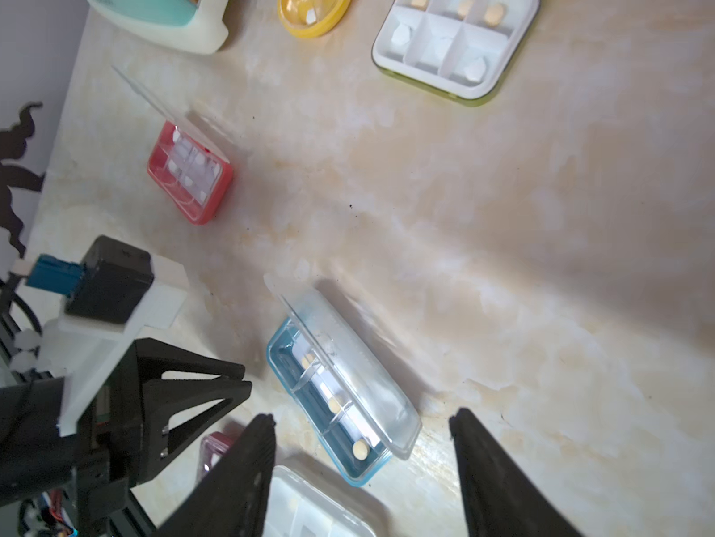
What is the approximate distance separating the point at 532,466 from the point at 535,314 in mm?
81

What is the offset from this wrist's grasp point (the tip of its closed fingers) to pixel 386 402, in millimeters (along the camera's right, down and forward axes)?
(17, 36, 110)

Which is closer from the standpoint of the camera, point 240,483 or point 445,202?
point 240,483

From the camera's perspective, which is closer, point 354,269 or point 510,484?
point 510,484

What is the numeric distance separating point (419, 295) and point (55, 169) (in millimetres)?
608

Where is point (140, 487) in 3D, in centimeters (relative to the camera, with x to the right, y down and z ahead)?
(-23.2, 21.9, 33.3)

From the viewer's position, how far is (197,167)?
315mm

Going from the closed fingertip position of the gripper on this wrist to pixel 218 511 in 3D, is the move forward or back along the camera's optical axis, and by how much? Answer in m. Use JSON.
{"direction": "back", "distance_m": 0.031}

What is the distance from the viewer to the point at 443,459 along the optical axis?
196mm

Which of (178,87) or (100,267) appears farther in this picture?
(178,87)

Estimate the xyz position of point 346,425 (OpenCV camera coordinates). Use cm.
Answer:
(-0.8, 11.0, 22.8)

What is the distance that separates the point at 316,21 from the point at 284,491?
1.154 ft

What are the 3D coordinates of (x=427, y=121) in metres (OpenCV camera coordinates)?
(0.051, -0.099, 0.214)

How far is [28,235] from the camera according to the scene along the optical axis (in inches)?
20.77

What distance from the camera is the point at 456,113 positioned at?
206 millimetres

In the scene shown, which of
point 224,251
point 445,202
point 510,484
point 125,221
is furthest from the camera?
point 125,221

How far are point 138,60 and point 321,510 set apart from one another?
1.700 feet

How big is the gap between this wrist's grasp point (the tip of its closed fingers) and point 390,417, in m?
0.11

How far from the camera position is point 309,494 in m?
0.22

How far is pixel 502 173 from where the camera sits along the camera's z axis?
7.50 inches

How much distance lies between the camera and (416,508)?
202 millimetres

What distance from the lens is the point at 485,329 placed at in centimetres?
19.0

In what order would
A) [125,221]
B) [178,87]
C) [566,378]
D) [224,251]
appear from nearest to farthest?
1. [566,378]
2. [224,251]
3. [178,87]
4. [125,221]

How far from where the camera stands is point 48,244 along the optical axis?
0.47 metres

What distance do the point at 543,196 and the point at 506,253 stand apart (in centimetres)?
3.8

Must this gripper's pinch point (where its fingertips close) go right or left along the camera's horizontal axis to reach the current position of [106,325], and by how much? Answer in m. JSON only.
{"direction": "left", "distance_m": 0.128}

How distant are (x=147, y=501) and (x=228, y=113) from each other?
38.5cm
